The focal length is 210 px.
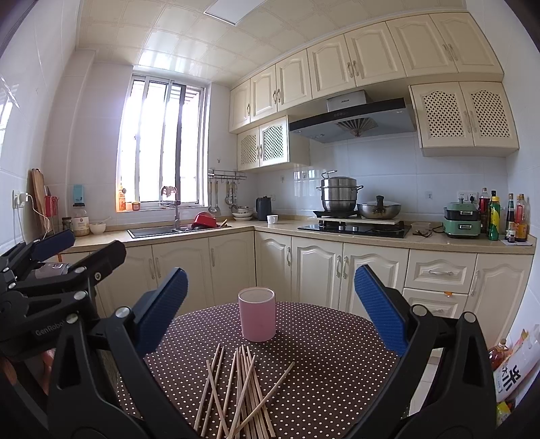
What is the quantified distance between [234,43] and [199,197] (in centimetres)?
152.9

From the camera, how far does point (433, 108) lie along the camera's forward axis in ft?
2.820

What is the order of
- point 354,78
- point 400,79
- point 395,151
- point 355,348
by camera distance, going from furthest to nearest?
point 395,151 → point 354,78 → point 400,79 → point 355,348

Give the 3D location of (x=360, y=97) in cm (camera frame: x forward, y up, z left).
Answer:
(113.5, 74.0, -58.8)

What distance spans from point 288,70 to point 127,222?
188.3cm

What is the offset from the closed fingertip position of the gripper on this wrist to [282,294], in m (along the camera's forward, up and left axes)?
(1.414, -0.623, -0.096)

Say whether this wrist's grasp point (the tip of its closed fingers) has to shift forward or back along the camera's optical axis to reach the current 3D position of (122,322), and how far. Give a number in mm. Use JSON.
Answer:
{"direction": "back", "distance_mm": 71}

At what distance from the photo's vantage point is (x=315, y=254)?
1.300 meters

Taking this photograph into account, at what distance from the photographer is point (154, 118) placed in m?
1.650

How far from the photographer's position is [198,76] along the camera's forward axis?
5.779 ft

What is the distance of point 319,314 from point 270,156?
63.32 inches

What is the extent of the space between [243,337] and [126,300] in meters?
1.081

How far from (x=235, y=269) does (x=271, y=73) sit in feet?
5.875

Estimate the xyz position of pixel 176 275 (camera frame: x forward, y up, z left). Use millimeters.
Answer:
(99, -34, 50)

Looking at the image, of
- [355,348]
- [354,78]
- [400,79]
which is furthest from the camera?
[354,78]

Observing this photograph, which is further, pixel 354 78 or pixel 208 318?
pixel 354 78

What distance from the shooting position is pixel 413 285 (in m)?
0.868

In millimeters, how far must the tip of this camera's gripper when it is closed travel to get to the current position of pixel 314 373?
307

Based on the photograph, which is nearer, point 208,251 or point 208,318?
point 208,318

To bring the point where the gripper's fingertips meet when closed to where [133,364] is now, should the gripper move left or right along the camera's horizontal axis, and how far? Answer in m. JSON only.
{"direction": "left", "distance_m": 0.044}

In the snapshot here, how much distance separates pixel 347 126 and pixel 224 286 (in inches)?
59.74

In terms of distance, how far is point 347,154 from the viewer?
1666 mm

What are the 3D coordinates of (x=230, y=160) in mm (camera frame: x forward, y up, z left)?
(2223, 542, 445)

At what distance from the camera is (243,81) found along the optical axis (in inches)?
76.29

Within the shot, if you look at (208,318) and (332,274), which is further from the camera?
(332,274)

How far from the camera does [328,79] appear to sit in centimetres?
125.4

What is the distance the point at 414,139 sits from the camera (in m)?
1.245
